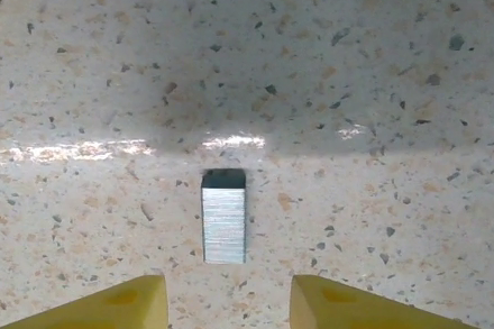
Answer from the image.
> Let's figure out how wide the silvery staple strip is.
1.2cm
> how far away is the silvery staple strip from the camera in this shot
12.1cm
